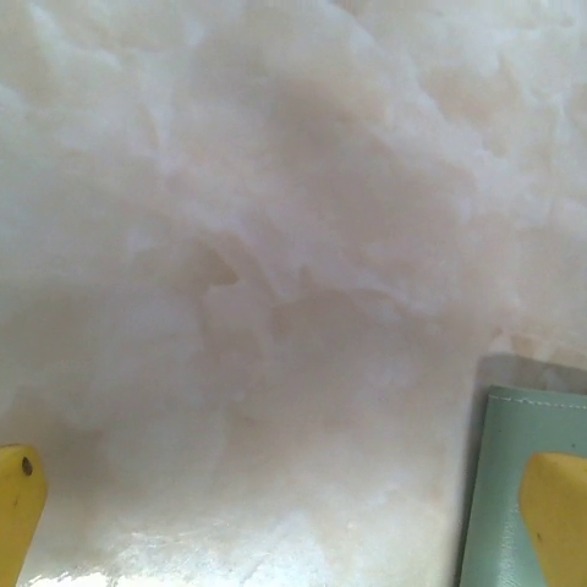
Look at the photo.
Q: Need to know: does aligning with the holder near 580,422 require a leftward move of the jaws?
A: no
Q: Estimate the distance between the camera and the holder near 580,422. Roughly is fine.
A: 14 cm
